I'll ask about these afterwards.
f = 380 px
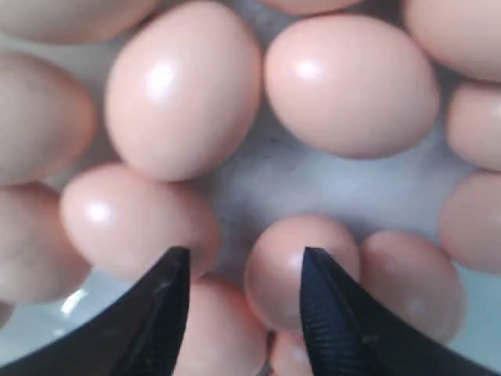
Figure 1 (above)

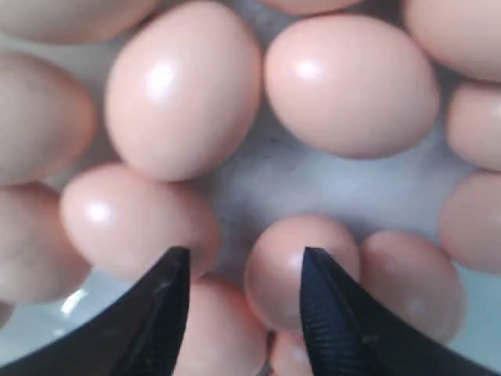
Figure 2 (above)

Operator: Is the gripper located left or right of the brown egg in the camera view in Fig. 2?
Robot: Left.
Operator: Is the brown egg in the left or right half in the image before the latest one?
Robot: Right.
